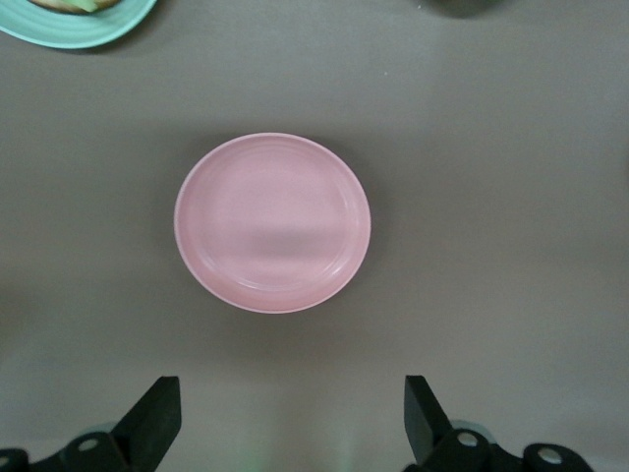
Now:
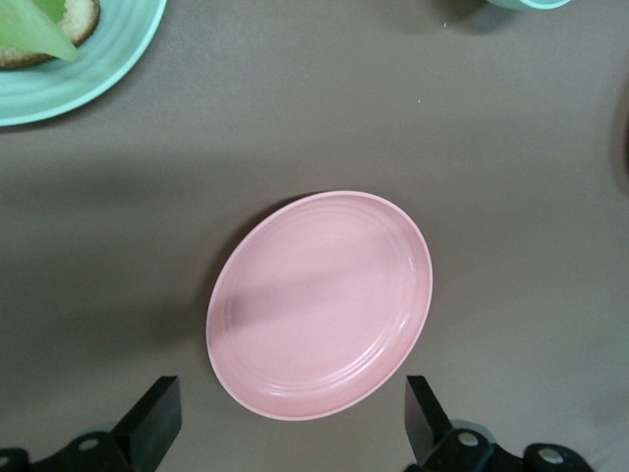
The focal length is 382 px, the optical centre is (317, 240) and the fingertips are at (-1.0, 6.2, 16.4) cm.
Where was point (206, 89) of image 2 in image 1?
[203, 42]
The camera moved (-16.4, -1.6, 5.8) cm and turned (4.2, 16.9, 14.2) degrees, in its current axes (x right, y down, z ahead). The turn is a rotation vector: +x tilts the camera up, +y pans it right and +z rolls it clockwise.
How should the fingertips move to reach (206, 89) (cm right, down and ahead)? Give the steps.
Match in image 1: (203, 42)
Lens distortion: small
With the camera's turn undone = (203, 42) rotated by (-4.2, -16.9, -14.2) degrees = (21, 100)
Disparity in x = 21 - 206 = -185 px
Pixels from centre = 21 - 317 = -296 px
Depth = (focal length * move right - pixels from centre * move ahead) / disparity = (382 * (-16.4) - (-296) * 5.8) / (-185) = (-6264.8 - (-1716.8)) / (-185) = -4548 / (-185) = 24.6 cm
Right of the camera = (x - centre x) * depth / focal length = (206 - 317) * 24.6 / 382 = -7.1 cm
Down from the camera = (y - centre y) * depth / focal length = (89 - 240) * 24.6 / 382 = -9.7 cm
From the fingertips = (right, down, depth) - fingertips = (-7.1, -9.7, 24.6) - (-1.0, 6.2, 16.4) = (-6.1, -15.9, 8.2) cm
Between the fingers? no
